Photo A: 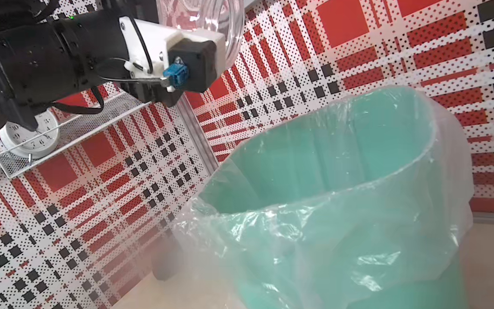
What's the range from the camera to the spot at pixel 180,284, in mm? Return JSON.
{"estimate_mm": 644}
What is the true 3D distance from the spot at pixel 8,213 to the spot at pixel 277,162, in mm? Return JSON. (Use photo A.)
{"estimate_mm": 633}
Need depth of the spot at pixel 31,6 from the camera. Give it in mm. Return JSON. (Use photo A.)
{"estimate_mm": 213}
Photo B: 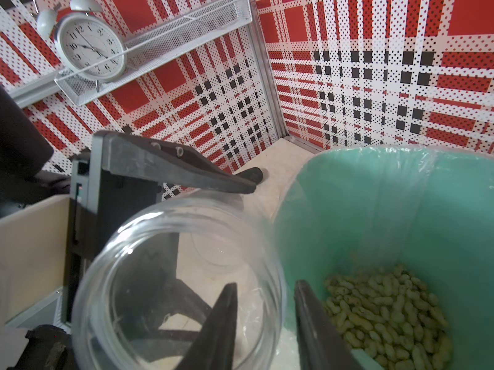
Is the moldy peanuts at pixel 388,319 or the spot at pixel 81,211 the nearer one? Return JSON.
{"estimate": "spot at pixel 81,211"}
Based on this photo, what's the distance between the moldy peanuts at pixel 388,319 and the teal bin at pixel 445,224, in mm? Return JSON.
{"estimate_mm": 164}
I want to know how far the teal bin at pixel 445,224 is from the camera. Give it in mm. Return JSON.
{"estimate_mm": 231}
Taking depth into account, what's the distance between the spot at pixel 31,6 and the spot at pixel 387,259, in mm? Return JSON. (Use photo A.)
{"estimate_mm": 310}
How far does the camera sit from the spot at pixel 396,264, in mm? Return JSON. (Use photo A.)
{"estimate_mm": 199}
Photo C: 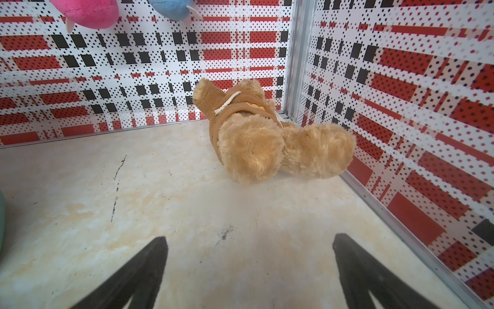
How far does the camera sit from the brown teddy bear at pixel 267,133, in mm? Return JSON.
{"estimate_mm": 164}
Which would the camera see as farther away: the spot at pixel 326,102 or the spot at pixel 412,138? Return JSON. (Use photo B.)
{"estimate": "spot at pixel 326,102"}
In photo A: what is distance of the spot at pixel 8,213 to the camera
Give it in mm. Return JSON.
{"estimate_mm": 597}
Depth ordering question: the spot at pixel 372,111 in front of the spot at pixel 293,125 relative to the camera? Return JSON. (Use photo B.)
{"estimate": true}
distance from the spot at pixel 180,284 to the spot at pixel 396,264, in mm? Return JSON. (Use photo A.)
{"estimate_mm": 555}
